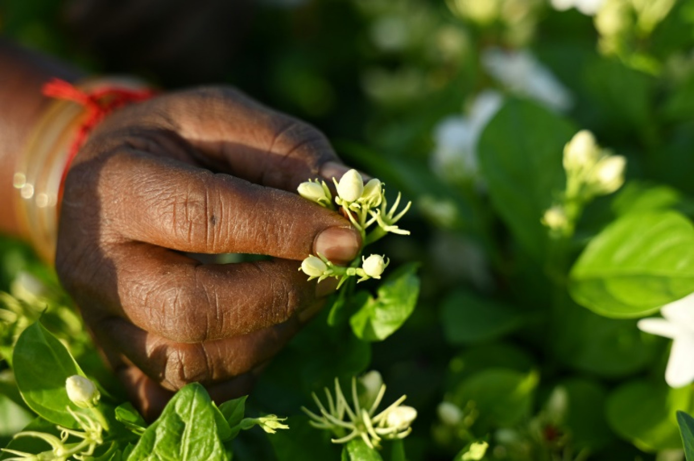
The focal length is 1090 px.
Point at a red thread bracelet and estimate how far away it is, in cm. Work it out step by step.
Location: (93, 109)
Endpoints: (58, 194), (151, 90)
Apparent size = sqrt((151 - 58)^2 + (194 - 90)^2) = 140 px
Real size: about 4.6 cm
Distance from the camera = focal length * real size / apparent size = 1090 * 4.6 / 140 = 35.8 cm
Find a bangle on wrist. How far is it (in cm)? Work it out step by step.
Location: (62, 150)
Endpoints: (22, 230), (99, 79)
Apparent size = sqrt((99 - 22)^2 + (230 - 79)^2) = 169 px
Real size: about 5.6 cm
Distance from the camera = focal length * real size / apparent size = 1090 * 5.6 / 169 = 36.1 cm
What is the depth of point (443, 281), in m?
0.434
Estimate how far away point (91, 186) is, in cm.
30.0
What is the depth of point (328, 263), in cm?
27.3
